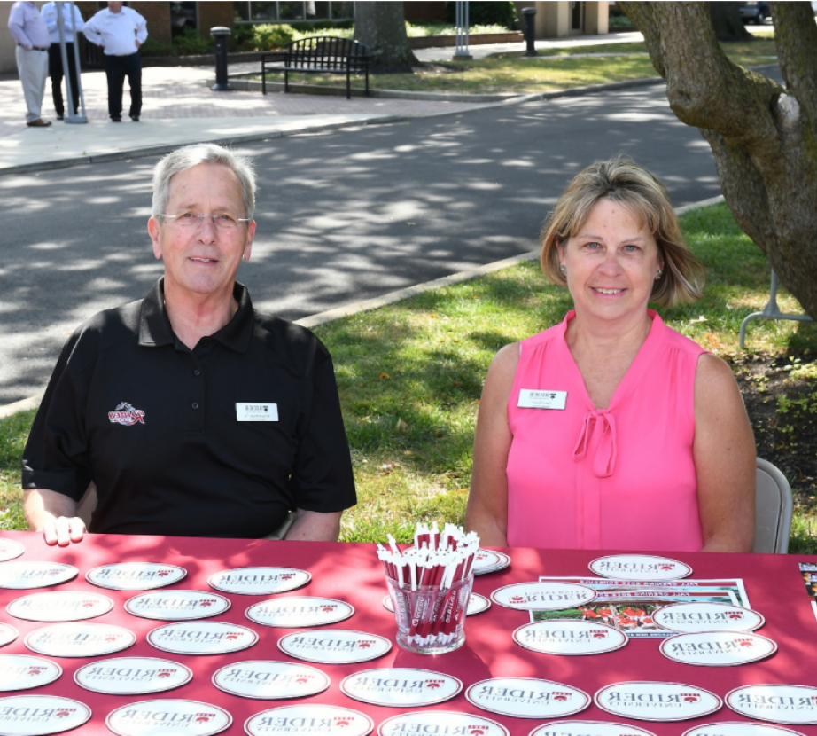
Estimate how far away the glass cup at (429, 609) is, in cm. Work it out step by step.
Endpoints: (386, 581), (473, 581)
True span ≈ 16.6 cm
Span in pixels = 473 − 386 = 87 px
Focal length ≈ 1100 px
Distance from the camera = focal length × true span / span in pixels = 1100 × 16.6 / 87 = 209.9 cm
